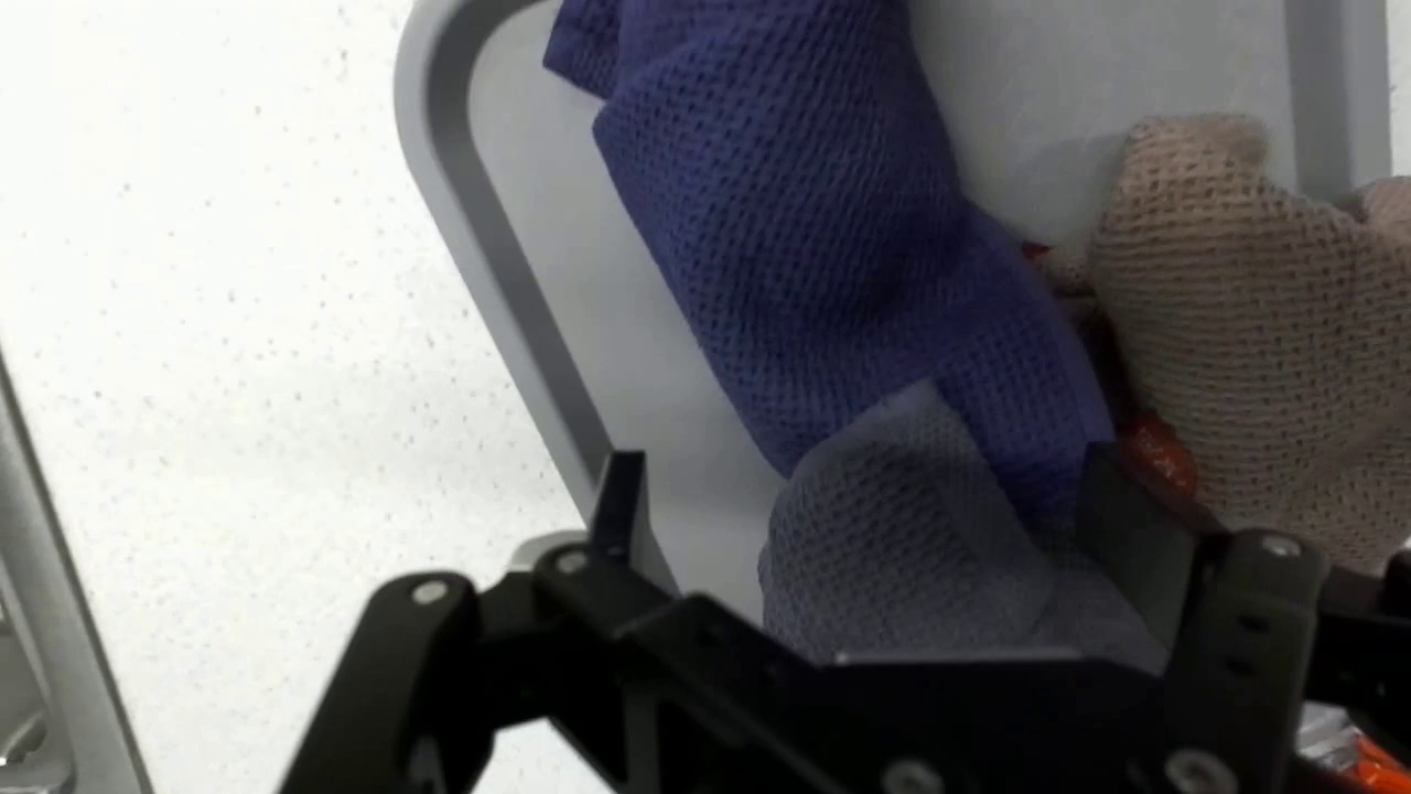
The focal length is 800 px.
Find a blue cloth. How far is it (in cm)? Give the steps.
Pixel: (860, 290)
Endpoints: (690, 326), (956, 181)
Size in pixels = sqrt((956 - 690)^2 + (326 - 181)^2) = 303 px
True size ≈ 8.7 cm
Depth = focal length * true size / size in pixels = 800 * 8.7 / 303 = 23.0 cm
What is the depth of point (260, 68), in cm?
28.5
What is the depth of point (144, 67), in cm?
28.8
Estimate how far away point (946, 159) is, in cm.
23.4
